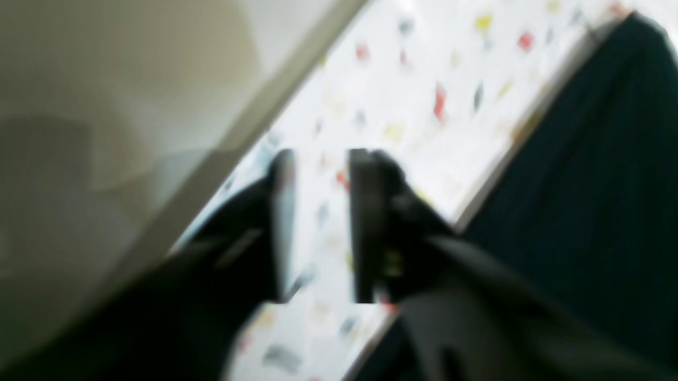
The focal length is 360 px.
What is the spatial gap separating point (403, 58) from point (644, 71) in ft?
0.450

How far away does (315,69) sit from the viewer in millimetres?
166

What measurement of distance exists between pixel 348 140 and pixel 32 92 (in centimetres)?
14.4

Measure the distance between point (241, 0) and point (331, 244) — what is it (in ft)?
0.407

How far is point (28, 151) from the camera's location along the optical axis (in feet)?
0.513

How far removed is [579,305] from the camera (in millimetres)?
201

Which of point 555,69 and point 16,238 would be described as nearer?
point 16,238

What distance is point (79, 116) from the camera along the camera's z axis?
15.9 cm

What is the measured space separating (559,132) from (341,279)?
138 mm

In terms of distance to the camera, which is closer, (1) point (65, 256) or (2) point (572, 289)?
(1) point (65, 256)

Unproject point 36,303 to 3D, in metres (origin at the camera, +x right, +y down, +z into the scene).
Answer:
(-0.138, 0.052, 0.158)

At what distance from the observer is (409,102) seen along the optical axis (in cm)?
18.1

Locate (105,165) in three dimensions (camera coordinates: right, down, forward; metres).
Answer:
(-0.107, -0.012, 0.162)

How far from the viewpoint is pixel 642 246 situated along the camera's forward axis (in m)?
0.206

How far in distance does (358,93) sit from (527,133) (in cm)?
9.5

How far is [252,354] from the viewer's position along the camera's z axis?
0.175 metres

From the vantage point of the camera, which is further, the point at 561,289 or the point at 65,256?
the point at 561,289

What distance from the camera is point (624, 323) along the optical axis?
206mm

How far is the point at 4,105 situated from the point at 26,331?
0.336 ft

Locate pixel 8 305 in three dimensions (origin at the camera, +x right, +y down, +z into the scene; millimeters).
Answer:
(-150, 52, 156)

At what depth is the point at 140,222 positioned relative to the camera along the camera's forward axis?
0.540 ft
